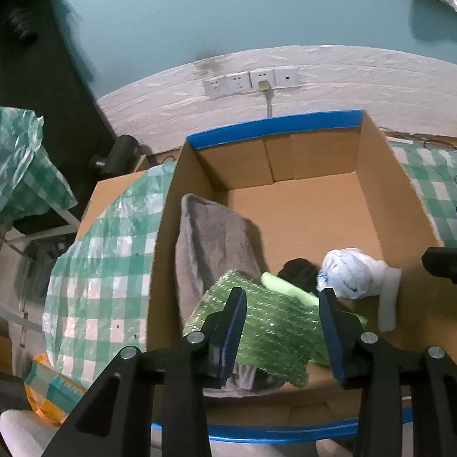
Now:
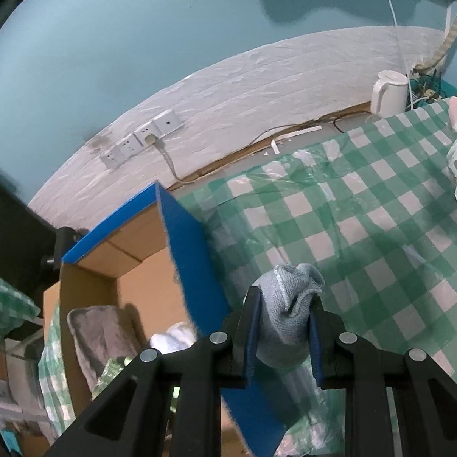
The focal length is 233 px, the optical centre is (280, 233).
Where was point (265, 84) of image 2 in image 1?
[386, 84]
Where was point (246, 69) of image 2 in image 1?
[376, 64]
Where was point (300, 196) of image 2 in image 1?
[442, 186]
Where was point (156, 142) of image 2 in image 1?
[267, 90]
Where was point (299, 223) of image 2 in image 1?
[442, 206]
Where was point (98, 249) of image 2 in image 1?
[245, 144]
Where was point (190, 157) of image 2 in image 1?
hidden
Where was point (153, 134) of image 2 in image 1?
[268, 82]
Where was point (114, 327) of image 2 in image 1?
[240, 234]
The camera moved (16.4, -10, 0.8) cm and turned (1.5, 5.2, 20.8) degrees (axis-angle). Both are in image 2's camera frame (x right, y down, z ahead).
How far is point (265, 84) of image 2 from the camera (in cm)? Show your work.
Match in image 1: (386, 84)
Lens distortion: too large to triangulate
Depth ≈ 69.4 cm
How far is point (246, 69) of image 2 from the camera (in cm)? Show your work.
Match in image 1: (376, 64)
Lens distortion: too large to triangulate
Depth ≈ 62.3 cm
